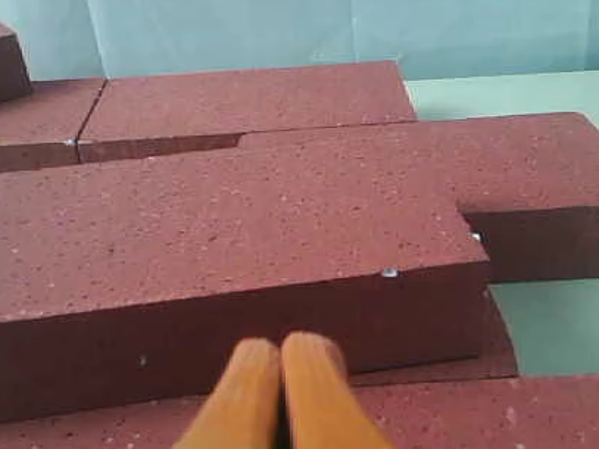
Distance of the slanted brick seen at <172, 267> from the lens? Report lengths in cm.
28.2

